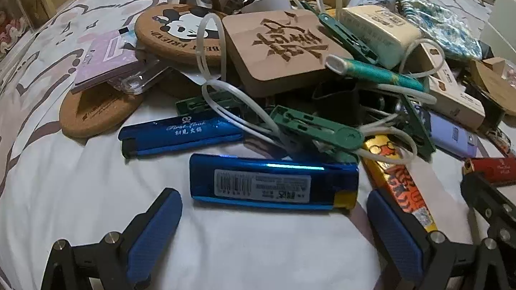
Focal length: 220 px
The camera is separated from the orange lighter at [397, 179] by 10.2 centimeters.
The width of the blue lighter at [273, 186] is 2.2 centimeters.
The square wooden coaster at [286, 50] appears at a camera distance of 12.9 centimeters.
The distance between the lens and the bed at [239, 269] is 8.2 centimeters.
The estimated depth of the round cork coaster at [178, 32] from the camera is 13.1 centimeters.
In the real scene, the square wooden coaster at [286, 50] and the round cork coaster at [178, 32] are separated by 7.5 centimeters, point to point.
